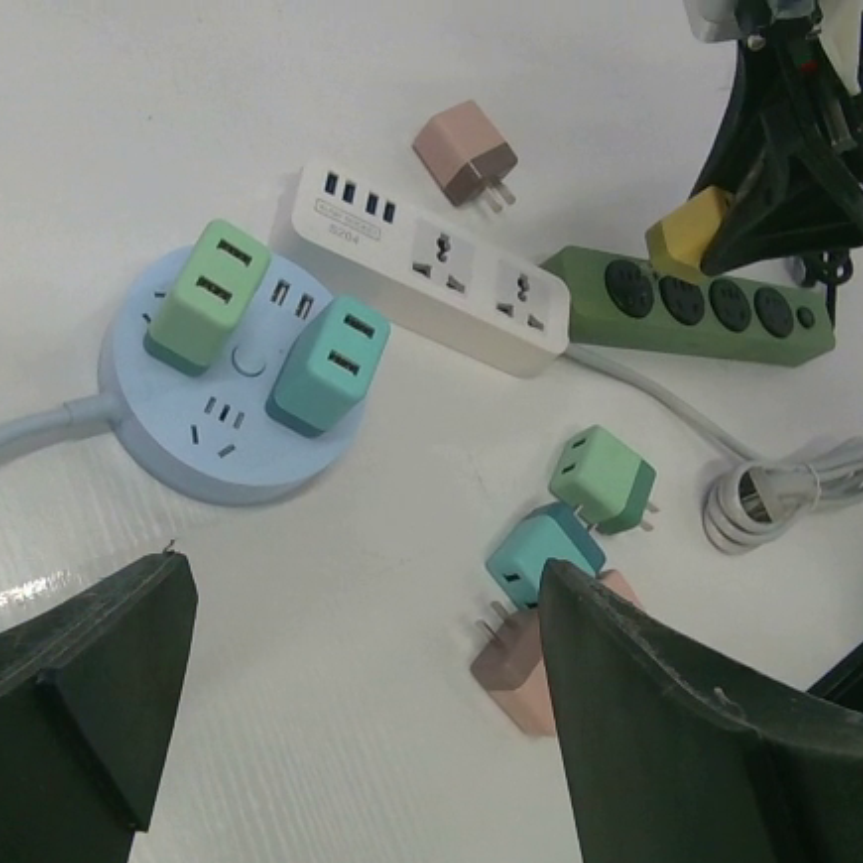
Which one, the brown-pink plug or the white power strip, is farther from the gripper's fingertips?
brown-pink plug
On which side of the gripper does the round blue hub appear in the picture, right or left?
left
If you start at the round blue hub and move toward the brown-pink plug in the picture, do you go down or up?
up
